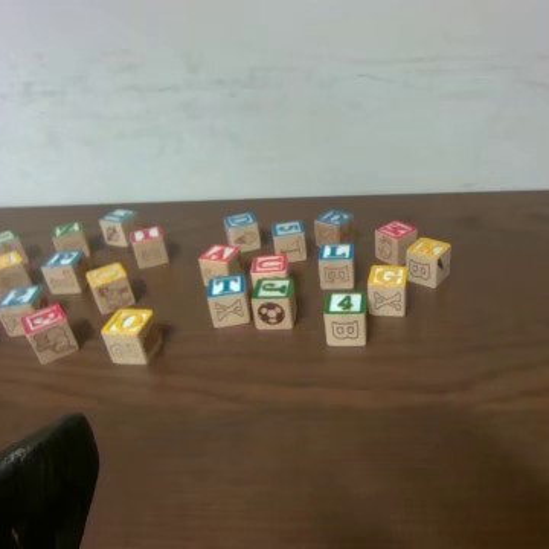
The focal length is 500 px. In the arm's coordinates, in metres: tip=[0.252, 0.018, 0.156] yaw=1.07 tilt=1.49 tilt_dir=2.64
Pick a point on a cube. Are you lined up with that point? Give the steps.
Cube: pixel (130, 334)
Going straight down, the gripper lands: below the image
Gap right in the image ≈ -0.158 m
Gap up in the image ≈ 0.221 m
Image right, in the arm's axes = (cos(yaw), sin(yaw)) = (cos(1.07), sin(1.07)) = (0.480, 0.877)
Image up, in the arm's axes = (-sin(yaw), cos(yaw)) = (-0.877, 0.480)
Move = gap right · image right + gap up · image up = -0.158 · (0.480, 0.877) + 0.221 · (-0.877, 0.480) = (-0.270, -0.032) m
Goal = tip + move = (0.252, 0.018) + (-0.270, -0.032) = (-0.018, -0.014) m
Length of the move = √((-0.270)² + (-0.032)²) = 0.272 m
Lined up (within 0.02 m)? 0.272 ≥ 0.02, so no
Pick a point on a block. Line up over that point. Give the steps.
Block: pixel (346, 327)
Going straight down, the gripper lands: below the image
Gap right in the image ≈ -0.002 m
Gap up in the image ≈ 0.235 m
Image right, in the arm's axes = (cos(yaw), sin(yaw)) = (cos(1.07), sin(1.07)) = (0.480, 0.877)
Image up, in the arm's axes = (-sin(yaw), cos(yaw)) = (-0.877, 0.480)
Move = gap right · image right + gap up · image up = -0.002 · (0.480, 0.877) + 0.235 · (-0.877, 0.480) = (-0.207, 0.111) m
Goal = tip + move = (0.252, 0.018) + (-0.207, 0.111) = (0.045, 0.129) m
Length of the move = √((-0.207)² + 0.111²) = 0.235 m
Lined up to begin with (within 0.02 m)? 0.235 ≥ 0.02, so no
